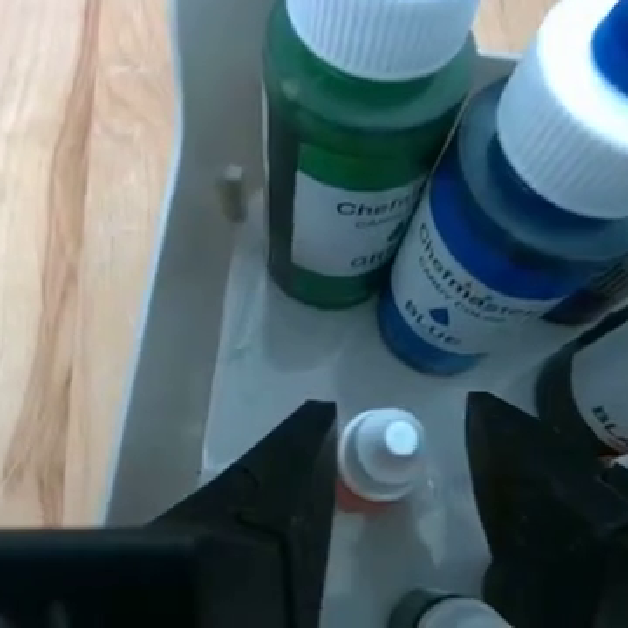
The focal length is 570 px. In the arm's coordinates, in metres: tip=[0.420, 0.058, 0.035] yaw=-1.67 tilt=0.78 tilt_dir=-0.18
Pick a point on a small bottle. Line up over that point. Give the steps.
Small bottle: pixel (377, 457)
Where the gripper would land: (403, 412)
Offset right in the picture ≈ -0.005 m
Offset up in the picture ≈ -0.009 m
Picture right, in the arm's axes = (cos(yaw), sin(yaw)) = (cos(-1.67), sin(-1.67)) = (-0.099, -0.995)
Picture up, in the arm's axes = (-sin(yaw), cos(yaw)) = (0.995, -0.099)
Move = offset right × picture right + offset up × picture up = -0.005 × (-0.099, -0.995) + (-0.009) × (0.995, -0.099) = (-0.008, 0.006) m
New position = tip + move = (0.420, 0.058) + (-0.008, 0.006) = (0.412, 0.064) m
Distance to move = √((-0.008)² + 0.006²) = 0.010 m
Lined up before moving (within 0.02 m)? 0.010 < 0.02, so yes
